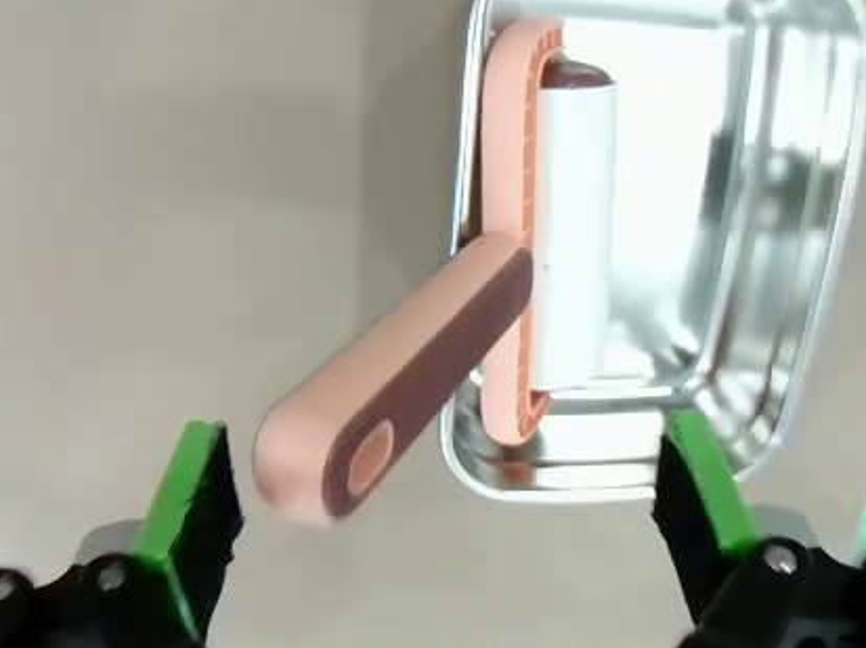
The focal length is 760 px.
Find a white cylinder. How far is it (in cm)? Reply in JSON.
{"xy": [577, 99], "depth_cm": 21.1}
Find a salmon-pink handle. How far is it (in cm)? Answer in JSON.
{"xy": [344, 424], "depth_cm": 13.4}
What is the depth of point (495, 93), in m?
0.20
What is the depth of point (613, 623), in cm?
35.0
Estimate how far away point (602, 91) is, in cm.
21.2
